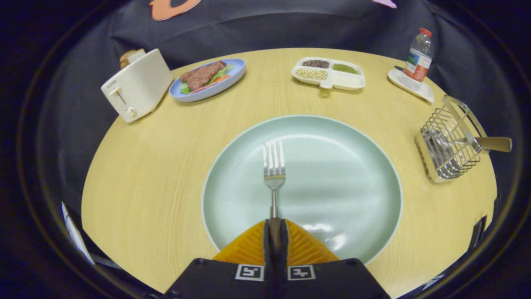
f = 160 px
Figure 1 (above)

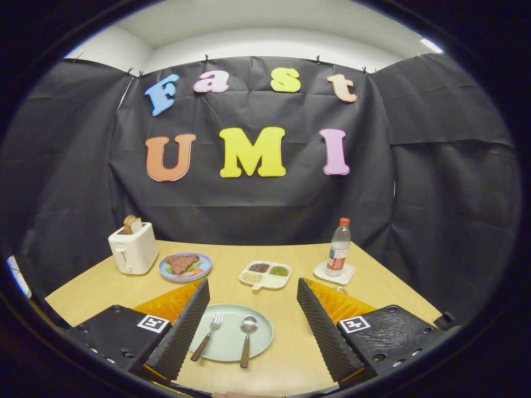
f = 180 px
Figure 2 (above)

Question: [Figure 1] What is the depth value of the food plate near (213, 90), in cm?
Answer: Looks like 29.1 cm.

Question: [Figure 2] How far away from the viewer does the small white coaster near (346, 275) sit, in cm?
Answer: 50.6 cm, roughly.

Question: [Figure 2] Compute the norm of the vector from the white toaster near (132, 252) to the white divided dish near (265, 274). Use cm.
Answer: That's roughly 44.4 cm.

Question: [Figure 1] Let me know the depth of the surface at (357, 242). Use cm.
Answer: Estimated at 10.7 cm.

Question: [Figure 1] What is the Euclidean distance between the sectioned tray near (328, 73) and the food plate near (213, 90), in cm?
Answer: My estimate is 24.5 cm.

